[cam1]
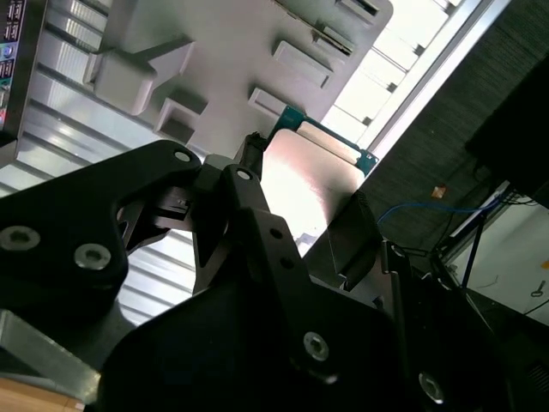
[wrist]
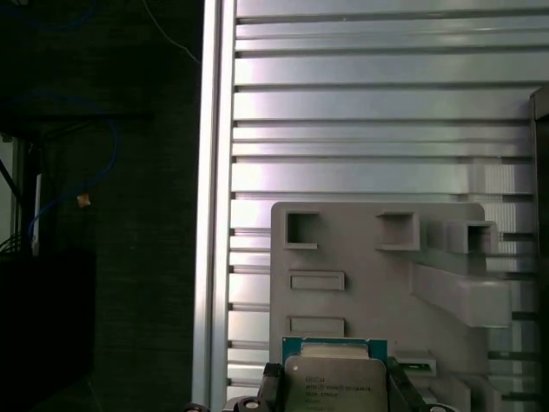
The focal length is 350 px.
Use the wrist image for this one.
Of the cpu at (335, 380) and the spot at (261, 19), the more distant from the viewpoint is the spot at (261, 19).
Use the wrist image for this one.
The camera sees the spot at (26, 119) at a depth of one hundred thirty-nine centimetres.
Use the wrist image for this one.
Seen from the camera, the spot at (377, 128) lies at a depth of thirty-seven centimetres.
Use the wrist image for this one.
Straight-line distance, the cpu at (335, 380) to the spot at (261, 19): thirty-seven centimetres.
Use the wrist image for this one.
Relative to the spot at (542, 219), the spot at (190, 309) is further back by ninety-nine centimetres.
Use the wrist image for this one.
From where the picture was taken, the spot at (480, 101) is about thirty-six centimetres away.
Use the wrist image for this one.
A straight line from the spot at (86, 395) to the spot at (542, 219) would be one hundred fifty-eight centimetres long.
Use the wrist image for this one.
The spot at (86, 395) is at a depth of one hundred thirty-two centimetres.
